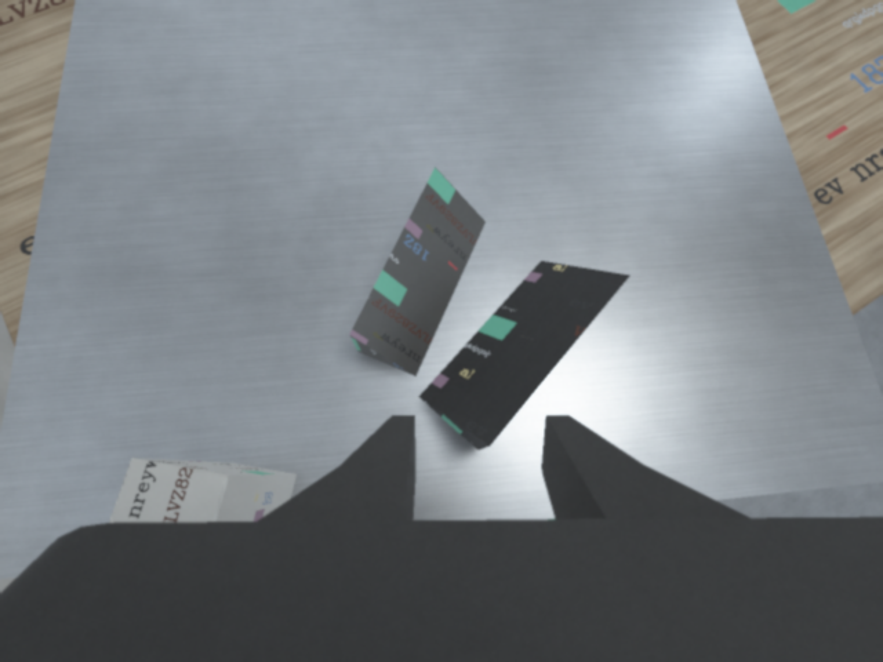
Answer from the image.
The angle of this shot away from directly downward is 17 degrees.
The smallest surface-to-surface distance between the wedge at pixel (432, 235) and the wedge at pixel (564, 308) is 0.3in.
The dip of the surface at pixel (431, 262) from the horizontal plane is 44 degrees.
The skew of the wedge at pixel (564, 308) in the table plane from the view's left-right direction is 49 degrees.
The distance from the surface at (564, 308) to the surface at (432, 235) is 3.3in.
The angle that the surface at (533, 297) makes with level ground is 45 degrees.
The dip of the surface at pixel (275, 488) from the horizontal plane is 90 degrees.
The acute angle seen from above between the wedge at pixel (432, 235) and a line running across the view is 67 degrees.
